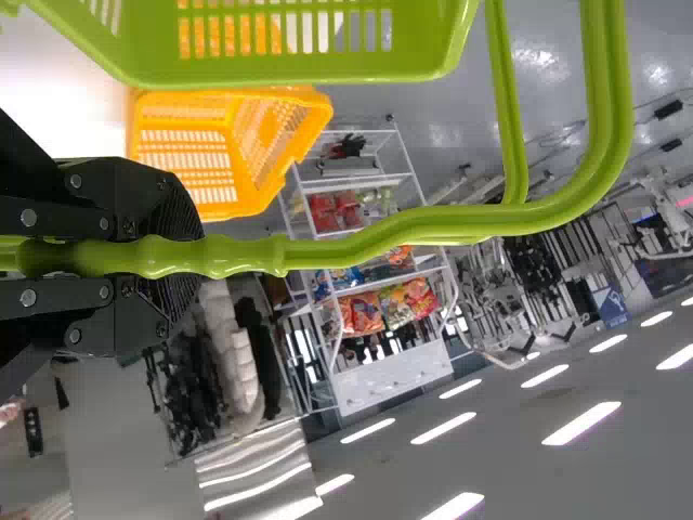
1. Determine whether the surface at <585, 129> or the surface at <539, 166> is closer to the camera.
The surface at <585, 129>
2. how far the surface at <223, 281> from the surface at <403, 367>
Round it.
Around 2.1 m
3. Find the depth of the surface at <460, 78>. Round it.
Around 2.3 m
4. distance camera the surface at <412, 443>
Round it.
Around 6.3 m
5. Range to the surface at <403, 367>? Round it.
Around 2.2 m
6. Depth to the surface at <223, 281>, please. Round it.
Around 3.8 m
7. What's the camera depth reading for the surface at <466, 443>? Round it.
Around 5.5 m
